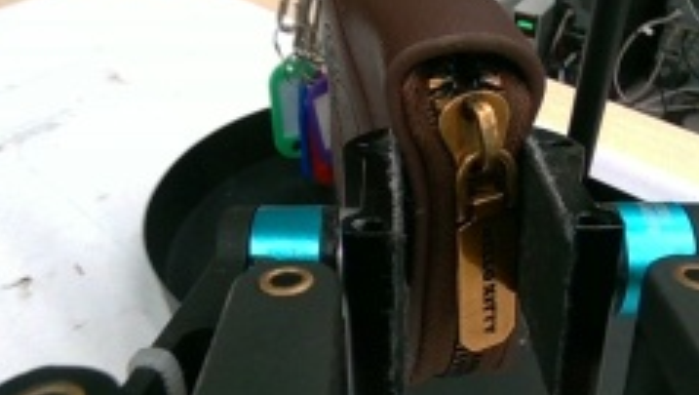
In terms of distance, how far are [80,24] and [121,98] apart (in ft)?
0.404

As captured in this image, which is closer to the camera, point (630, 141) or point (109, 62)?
point (630, 141)

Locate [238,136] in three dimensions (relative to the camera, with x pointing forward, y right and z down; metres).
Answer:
(0.314, -0.053, -0.029)

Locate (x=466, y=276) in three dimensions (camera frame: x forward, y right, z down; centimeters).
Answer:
(10.8, 2.0, 1.4)

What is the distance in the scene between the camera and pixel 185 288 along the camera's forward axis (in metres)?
0.267

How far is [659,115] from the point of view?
55.97 inches

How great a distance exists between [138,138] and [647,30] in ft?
4.509

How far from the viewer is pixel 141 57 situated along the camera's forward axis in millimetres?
438

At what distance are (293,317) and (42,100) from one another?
0.384 m

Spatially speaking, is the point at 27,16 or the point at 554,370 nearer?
the point at 554,370

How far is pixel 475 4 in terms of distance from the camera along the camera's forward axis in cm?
11.4

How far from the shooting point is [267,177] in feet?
1.057

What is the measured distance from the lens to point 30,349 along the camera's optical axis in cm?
25.3

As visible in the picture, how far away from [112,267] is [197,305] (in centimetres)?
21.8

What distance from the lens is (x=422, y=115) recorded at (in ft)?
0.337

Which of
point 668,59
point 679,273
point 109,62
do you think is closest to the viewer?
point 679,273

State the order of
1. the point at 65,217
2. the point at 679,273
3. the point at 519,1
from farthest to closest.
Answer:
the point at 519,1 → the point at 65,217 → the point at 679,273

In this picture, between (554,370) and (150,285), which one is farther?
(150,285)

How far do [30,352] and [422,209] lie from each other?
20.7 centimetres

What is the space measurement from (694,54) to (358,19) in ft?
5.100

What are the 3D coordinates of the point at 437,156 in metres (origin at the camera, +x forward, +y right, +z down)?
(0.103, 0.014, -0.007)

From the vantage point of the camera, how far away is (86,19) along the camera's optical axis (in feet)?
1.619

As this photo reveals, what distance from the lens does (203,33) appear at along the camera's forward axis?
0.462 metres
